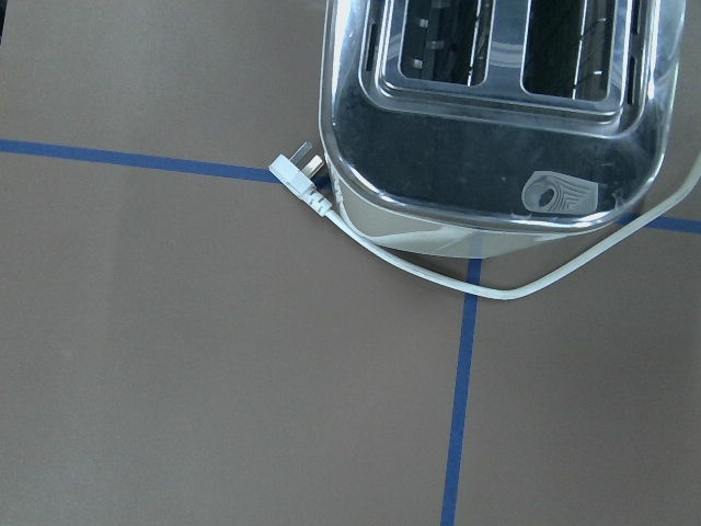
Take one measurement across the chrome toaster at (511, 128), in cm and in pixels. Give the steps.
Actual size: about 14.4 cm
Edges: (321, 128), (668, 128)
Apparent size = 668 - 321 = 347 px
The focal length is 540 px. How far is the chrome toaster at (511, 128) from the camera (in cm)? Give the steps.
Depth = focal length * actual size / apparent size = 540 * 14.4 / 347 = 22.4 cm
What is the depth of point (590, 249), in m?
0.403
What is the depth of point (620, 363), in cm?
40.1
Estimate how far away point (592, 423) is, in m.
0.397
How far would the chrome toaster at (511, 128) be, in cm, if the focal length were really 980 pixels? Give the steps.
Depth = focal length * actual size / apparent size = 980 * 14.4 / 347 = 40.7 cm
